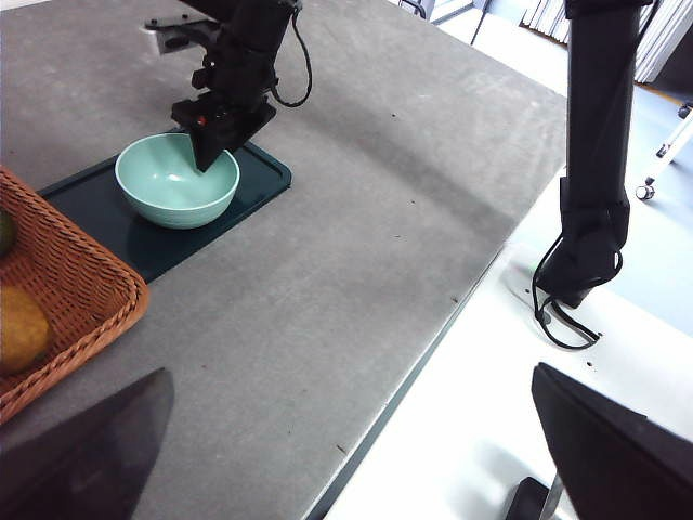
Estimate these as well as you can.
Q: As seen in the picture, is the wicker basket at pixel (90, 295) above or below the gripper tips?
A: above
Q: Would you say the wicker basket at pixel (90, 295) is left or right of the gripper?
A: left
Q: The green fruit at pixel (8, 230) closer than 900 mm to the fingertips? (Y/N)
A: Y
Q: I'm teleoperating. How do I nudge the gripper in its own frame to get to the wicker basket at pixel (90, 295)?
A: 231 mm left; 108 mm down; 287 mm forward
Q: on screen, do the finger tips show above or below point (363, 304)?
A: below
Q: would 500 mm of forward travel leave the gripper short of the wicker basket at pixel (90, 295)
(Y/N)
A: N
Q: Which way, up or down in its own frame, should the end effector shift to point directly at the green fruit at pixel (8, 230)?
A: down
